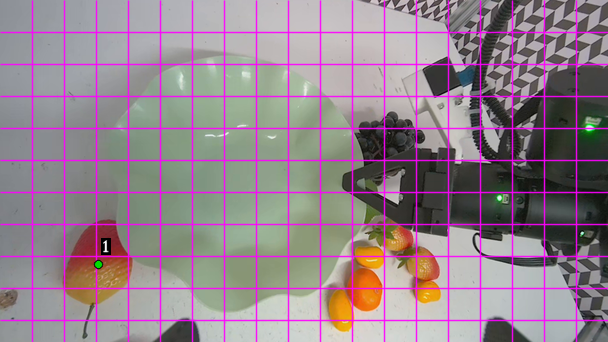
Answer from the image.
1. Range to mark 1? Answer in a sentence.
Mark 1 sits about 211 mm away.
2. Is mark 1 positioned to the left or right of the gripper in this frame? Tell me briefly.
Left, as far as I can tell.
